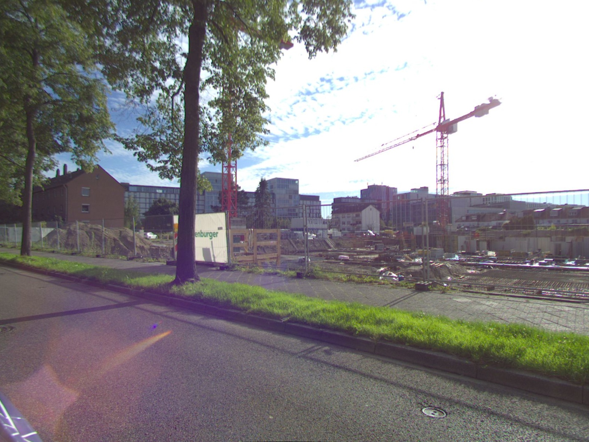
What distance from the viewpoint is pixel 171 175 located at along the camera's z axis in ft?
37.5

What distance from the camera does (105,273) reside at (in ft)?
36.7

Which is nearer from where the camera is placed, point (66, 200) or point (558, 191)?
point (558, 191)

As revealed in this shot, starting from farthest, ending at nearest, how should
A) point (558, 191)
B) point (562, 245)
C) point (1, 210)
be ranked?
point (1, 210), point (562, 245), point (558, 191)

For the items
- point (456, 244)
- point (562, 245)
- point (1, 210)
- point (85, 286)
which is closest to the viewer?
point (85, 286)

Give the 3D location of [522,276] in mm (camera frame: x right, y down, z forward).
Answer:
(20236, 4816, 32910)

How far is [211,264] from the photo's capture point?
13.3 m

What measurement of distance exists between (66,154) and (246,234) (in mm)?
13401

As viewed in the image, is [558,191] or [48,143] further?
[48,143]

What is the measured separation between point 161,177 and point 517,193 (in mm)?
9463

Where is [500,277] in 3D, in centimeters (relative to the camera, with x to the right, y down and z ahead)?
(1822, 489, 3284)

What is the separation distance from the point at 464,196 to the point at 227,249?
313 inches

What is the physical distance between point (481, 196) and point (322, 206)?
3953 millimetres

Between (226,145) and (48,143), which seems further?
(48,143)

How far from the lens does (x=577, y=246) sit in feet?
167

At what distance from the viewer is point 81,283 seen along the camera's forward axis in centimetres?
1084

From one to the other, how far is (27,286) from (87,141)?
10.3 metres

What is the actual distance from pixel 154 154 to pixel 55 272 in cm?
625

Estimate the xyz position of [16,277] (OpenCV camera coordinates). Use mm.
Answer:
(-9644, 1893, 12615)

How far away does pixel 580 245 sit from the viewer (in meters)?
51.2

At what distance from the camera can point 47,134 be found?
1924 centimetres

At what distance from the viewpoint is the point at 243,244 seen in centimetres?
1437

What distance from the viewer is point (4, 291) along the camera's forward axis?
368 inches
